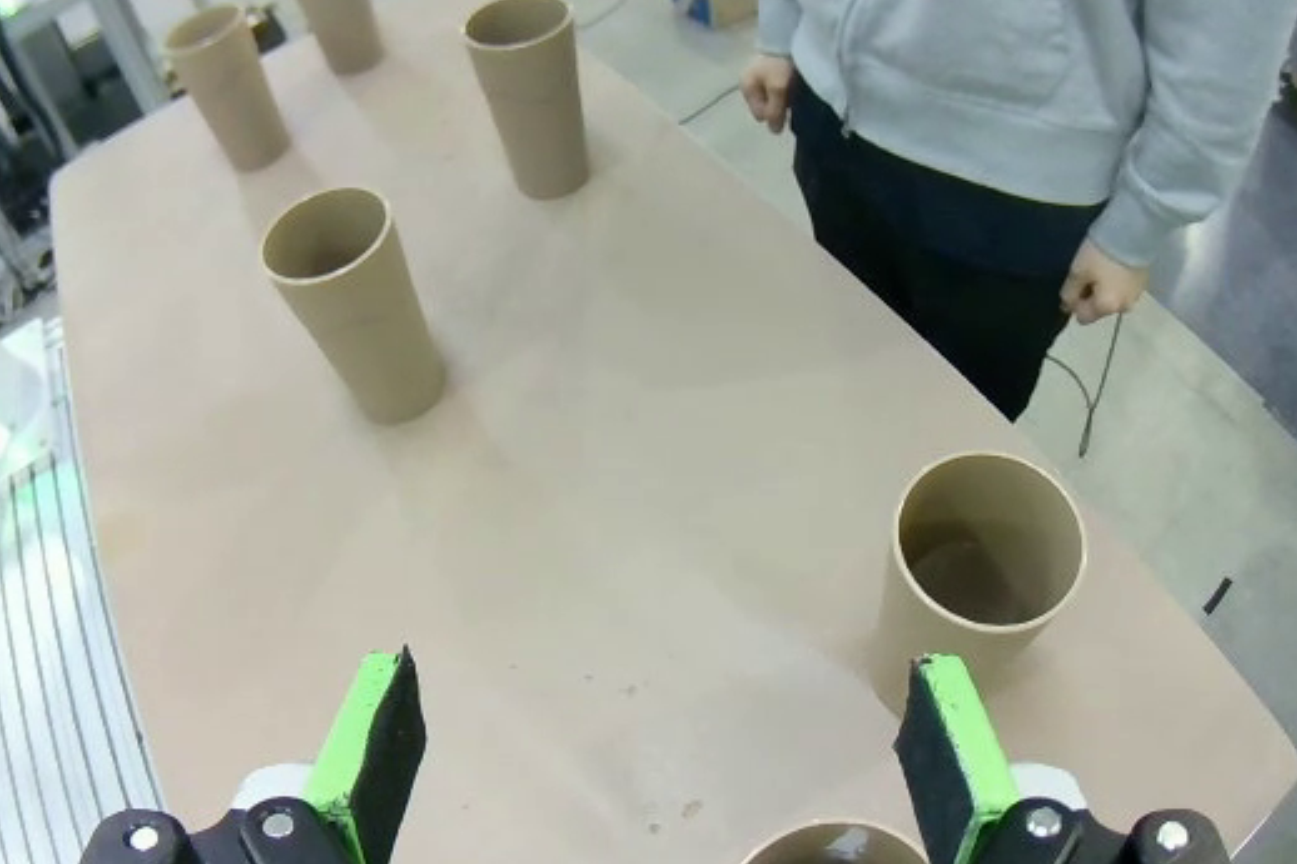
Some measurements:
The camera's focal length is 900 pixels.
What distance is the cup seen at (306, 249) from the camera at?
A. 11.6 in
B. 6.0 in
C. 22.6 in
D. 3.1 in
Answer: C
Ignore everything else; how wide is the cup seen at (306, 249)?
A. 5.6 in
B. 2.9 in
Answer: B
